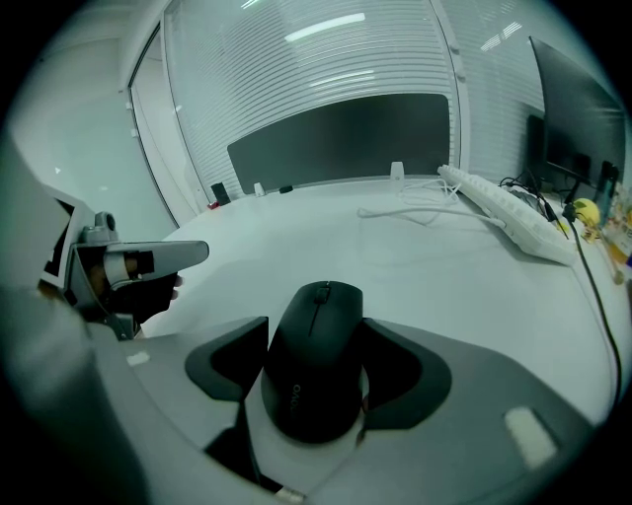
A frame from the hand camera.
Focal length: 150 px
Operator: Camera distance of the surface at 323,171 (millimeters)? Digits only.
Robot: 462
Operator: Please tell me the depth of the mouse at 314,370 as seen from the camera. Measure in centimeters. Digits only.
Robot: 7.3
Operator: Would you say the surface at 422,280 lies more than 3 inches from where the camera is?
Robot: Yes
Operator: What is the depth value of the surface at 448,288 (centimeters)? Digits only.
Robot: 10.8
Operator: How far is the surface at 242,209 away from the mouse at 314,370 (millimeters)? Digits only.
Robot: 535
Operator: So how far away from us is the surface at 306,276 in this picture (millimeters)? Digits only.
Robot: 168
